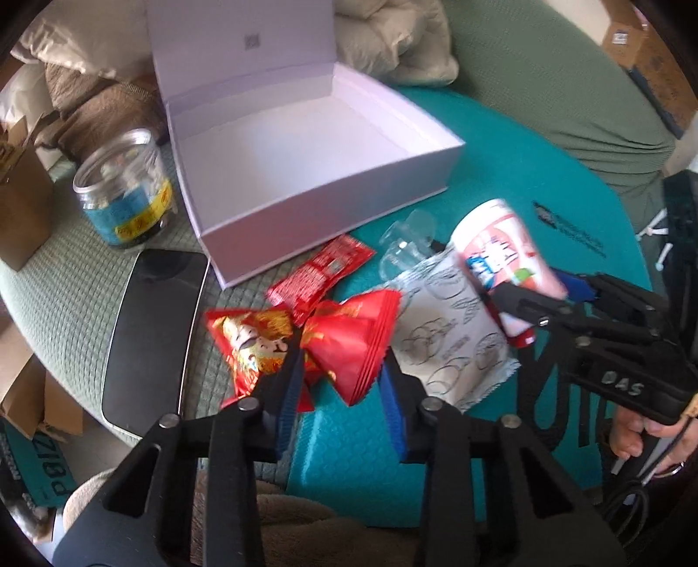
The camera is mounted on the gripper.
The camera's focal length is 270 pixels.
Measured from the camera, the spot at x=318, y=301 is 17.3 centimetres away.
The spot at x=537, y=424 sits 15.4 centimetres from the camera.
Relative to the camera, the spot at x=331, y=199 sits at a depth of 16.5 centimetres.
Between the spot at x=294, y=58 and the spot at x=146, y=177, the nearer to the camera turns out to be the spot at x=146, y=177.
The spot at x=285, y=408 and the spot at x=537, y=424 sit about 21.2 centimetres from each other.
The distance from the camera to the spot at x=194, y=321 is 16.1 centimetres.
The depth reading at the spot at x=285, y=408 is 7.8 centimetres.
